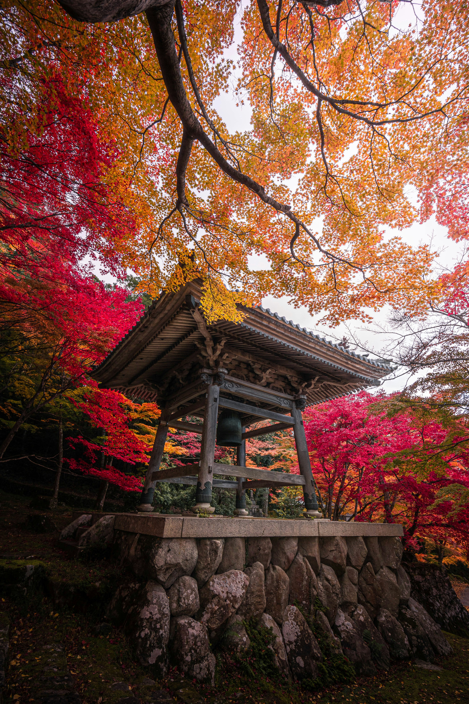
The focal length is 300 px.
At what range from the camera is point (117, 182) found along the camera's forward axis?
18.7 ft

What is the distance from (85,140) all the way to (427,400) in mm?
8107

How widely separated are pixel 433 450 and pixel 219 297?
5.01 meters

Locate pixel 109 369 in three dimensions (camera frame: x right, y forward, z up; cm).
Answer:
(-310, 746, -44)

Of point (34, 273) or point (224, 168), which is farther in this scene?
point (34, 273)

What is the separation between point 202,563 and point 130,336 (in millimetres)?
4218

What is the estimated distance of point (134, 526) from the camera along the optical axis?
4.71 meters

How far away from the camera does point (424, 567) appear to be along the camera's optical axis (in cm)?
679

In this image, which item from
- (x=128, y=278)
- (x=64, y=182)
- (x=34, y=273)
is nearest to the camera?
(x=64, y=182)

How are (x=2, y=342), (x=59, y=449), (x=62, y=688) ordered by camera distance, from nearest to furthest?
1. (x=62, y=688)
2. (x=2, y=342)
3. (x=59, y=449)

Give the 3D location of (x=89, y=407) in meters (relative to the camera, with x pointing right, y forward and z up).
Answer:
(-4.45, 9.22, -1.69)

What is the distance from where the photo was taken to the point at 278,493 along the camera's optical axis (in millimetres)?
17688

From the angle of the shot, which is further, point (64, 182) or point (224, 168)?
point (64, 182)

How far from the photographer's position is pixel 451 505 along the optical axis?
6.23 metres

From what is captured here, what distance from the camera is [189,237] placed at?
568cm

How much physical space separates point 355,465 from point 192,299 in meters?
6.73

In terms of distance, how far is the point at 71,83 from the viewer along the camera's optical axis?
189 inches

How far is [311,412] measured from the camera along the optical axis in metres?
9.70

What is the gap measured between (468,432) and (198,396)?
17.0 feet

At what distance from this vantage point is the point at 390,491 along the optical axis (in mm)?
7910

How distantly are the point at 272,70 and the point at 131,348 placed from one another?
224 inches

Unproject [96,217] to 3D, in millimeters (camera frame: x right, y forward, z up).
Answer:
(-3088, 6727, 3017)

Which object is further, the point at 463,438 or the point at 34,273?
the point at 34,273
